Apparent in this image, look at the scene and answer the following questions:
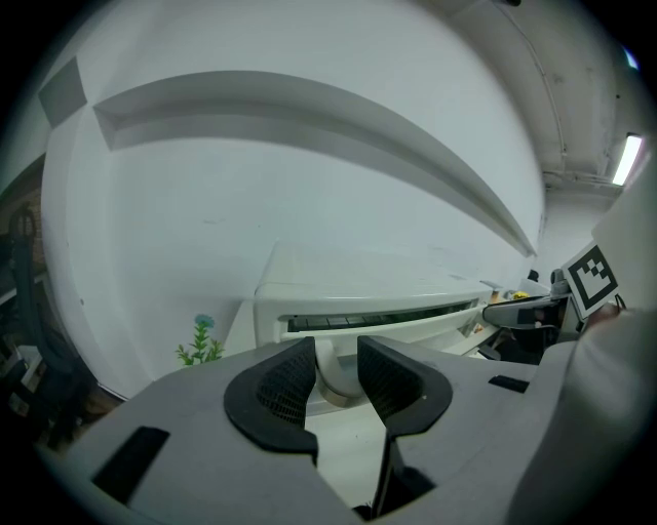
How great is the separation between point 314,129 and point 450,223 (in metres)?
0.83

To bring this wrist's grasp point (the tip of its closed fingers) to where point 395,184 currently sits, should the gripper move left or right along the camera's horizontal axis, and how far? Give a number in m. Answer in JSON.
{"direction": "right", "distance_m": 0.258}

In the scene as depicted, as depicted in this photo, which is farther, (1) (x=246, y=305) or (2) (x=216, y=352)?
(1) (x=246, y=305)

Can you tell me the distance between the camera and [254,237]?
0.49 meters

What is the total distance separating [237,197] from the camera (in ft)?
1.44

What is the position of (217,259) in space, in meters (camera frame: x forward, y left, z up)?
(0.471, 0.403, 0.007)

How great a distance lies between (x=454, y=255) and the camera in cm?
83.4

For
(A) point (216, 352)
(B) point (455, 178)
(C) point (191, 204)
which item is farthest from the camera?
(B) point (455, 178)

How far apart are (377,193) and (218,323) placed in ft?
2.73

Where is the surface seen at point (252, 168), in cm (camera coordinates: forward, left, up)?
(42.7, 26.1, 30.4)

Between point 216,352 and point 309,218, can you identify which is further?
point 309,218

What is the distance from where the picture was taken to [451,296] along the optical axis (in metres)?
0.17

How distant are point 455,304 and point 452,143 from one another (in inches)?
26.30

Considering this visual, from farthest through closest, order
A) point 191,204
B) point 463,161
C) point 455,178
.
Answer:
1. point 455,178
2. point 463,161
3. point 191,204

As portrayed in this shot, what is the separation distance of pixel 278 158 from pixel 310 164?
0.11 m

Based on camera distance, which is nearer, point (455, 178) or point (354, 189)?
point (354, 189)

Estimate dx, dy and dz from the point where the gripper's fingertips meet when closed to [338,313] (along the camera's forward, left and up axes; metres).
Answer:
(0.014, 0.003, 0.011)

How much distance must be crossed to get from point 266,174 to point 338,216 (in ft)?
0.94

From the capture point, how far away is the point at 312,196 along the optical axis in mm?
511

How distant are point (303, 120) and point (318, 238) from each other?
43.0 centimetres

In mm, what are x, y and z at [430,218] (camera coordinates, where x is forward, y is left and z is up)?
(692, -495, 218)

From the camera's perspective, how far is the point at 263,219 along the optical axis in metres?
0.49

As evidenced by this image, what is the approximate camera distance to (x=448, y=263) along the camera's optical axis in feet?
2.73

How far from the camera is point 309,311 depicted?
117 mm

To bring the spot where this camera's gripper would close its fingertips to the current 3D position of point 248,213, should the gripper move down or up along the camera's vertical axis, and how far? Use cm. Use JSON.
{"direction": "up", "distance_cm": 21.4}

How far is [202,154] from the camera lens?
360mm

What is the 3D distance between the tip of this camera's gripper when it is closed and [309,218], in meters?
0.48
